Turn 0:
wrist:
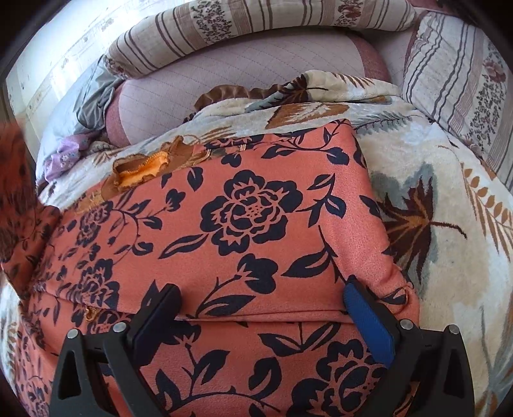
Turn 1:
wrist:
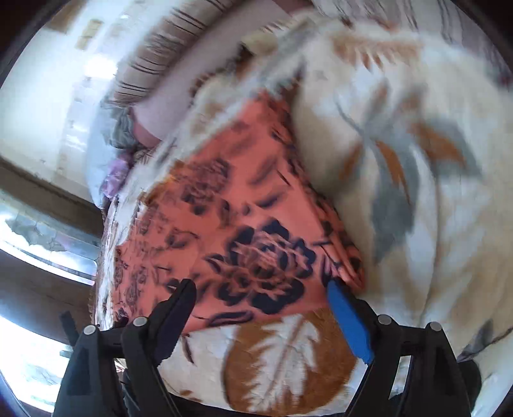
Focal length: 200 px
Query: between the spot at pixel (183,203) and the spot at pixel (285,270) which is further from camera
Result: spot at pixel (183,203)
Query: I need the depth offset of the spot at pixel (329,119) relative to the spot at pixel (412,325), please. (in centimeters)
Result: 8.2
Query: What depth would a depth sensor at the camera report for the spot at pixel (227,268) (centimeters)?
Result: 14.3
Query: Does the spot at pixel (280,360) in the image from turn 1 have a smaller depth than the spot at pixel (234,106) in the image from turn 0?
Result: yes
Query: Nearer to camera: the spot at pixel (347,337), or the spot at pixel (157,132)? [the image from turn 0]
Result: spot at pixel (347,337)
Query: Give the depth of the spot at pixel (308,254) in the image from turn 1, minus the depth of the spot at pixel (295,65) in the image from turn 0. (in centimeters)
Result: -21.1
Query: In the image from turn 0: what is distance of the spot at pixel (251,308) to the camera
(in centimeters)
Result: 9.8
